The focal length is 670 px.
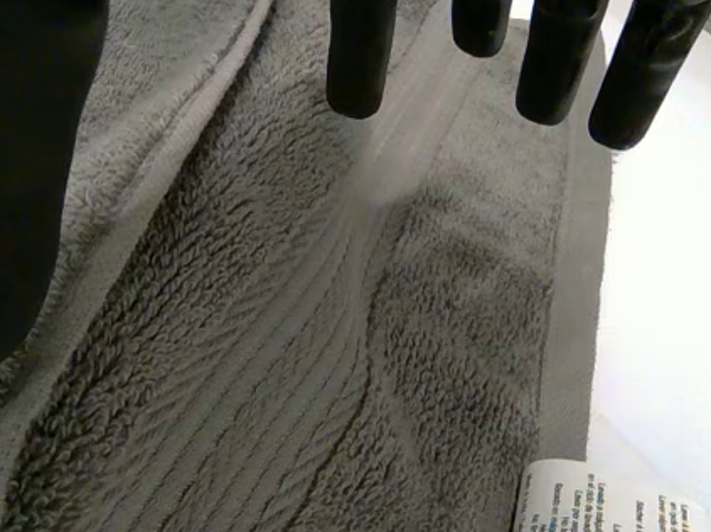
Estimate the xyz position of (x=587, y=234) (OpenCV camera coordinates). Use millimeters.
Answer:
(86, -12, 247)

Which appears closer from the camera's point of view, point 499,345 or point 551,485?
point 551,485

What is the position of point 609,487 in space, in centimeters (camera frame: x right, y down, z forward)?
(5.6, 4.9, 14.5)

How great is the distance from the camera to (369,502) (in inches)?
5.36

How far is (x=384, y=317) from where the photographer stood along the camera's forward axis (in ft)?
0.583

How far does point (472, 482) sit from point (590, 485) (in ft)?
0.087

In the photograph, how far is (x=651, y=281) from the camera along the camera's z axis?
26.1cm

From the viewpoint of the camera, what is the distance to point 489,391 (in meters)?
0.172

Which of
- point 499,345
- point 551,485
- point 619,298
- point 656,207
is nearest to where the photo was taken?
point 551,485

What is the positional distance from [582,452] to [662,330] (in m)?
0.091

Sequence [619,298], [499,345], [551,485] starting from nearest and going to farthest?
[551,485] → [499,345] → [619,298]

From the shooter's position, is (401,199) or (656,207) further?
(656,207)

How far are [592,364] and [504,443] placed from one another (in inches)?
2.06

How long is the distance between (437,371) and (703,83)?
0.430 m

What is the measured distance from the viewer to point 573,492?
0.474 ft

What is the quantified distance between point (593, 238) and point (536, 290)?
4.9 cm

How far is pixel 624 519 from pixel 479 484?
0.032 metres

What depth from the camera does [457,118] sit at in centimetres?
27.5

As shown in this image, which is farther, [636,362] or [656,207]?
[656,207]

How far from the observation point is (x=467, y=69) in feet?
1.003

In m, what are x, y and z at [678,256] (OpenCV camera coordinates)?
(0.137, -0.004, 0.281)

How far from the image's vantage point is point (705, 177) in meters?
0.354

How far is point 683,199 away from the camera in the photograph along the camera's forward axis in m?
0.324
